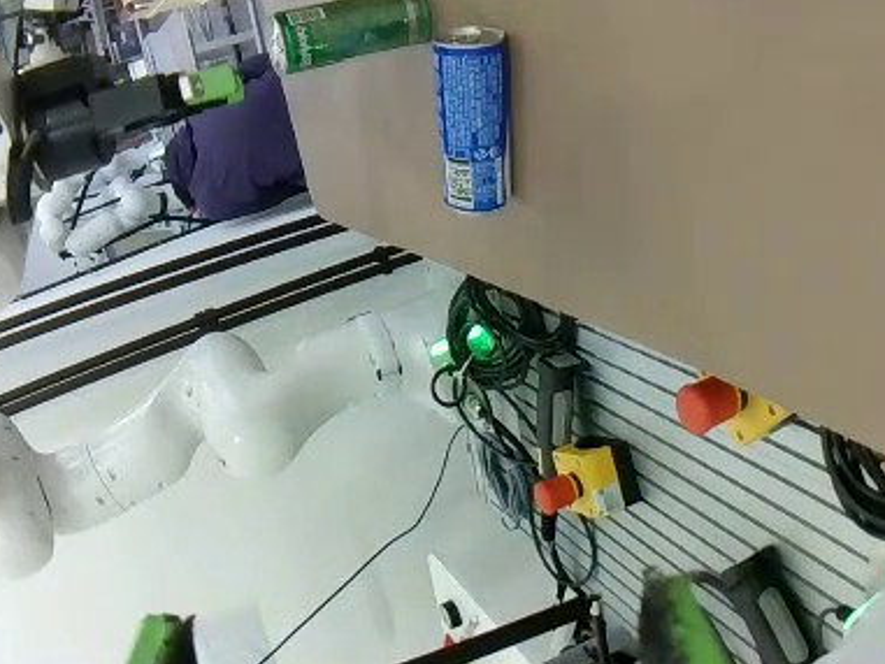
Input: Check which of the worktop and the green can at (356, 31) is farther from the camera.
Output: The green can
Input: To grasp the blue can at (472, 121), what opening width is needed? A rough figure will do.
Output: 51 mm
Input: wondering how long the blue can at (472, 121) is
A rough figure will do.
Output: 140 mm
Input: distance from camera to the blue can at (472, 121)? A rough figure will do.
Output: 580 mm
